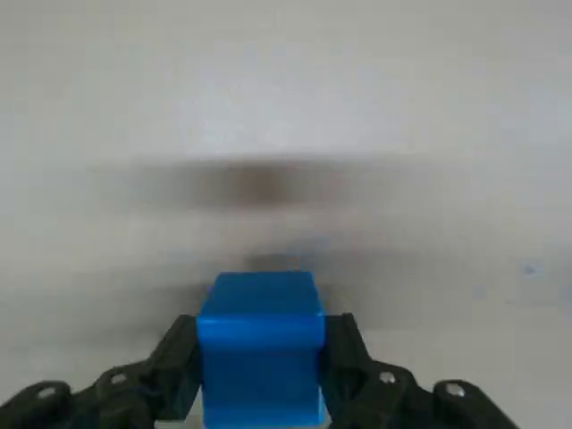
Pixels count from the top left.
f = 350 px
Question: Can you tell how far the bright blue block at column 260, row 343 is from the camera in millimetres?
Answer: 120 millimeters

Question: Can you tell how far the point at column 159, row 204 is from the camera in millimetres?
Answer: 210 millimeters

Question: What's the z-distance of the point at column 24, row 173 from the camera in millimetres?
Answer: 202 millimeters

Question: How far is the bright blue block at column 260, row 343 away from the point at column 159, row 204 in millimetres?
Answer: 125 millimeters

